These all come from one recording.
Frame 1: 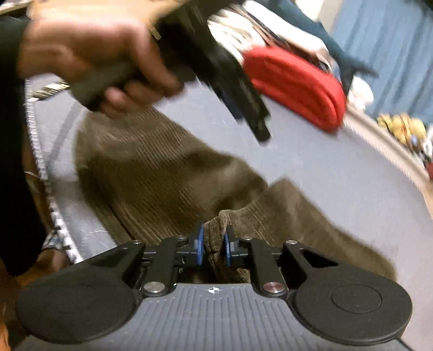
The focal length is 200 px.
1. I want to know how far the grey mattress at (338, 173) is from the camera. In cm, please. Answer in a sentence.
That's 54.8 cm.
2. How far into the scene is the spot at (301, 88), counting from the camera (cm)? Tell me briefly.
Approximately 81.3 cm.
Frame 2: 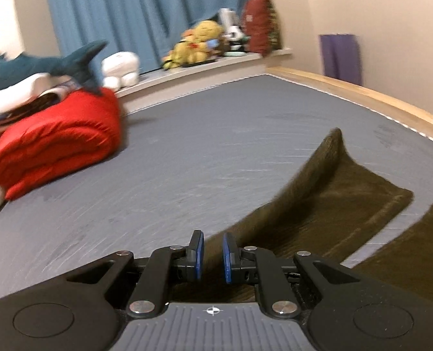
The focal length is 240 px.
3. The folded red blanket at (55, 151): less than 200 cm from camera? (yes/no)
yes
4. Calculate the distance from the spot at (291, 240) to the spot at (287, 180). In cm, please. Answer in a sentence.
I get 15.9 cm.
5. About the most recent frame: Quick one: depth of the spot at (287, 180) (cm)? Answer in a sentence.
The spot at (287, 180) sits about 47.4 cm away.
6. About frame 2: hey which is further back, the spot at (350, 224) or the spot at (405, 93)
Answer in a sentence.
The spot at (405, 93) is the farther one.
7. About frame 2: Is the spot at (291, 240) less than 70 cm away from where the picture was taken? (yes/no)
yes
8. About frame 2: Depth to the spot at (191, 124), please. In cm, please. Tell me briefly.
Roughly 88.0 cm from the viewpoint.
